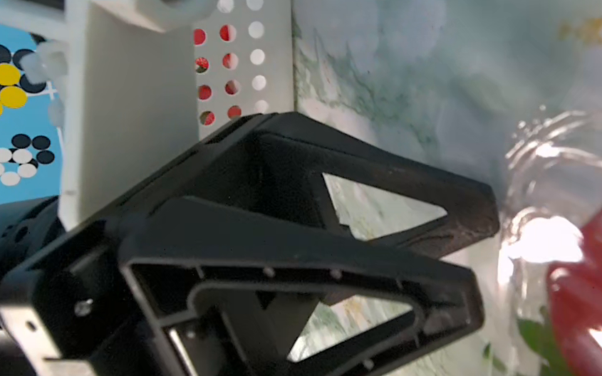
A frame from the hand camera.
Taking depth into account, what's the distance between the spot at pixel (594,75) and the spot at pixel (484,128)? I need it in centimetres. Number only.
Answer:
4.0
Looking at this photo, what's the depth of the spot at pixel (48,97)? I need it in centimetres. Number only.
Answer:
67.9
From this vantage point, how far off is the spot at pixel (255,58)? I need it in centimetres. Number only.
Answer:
26.2
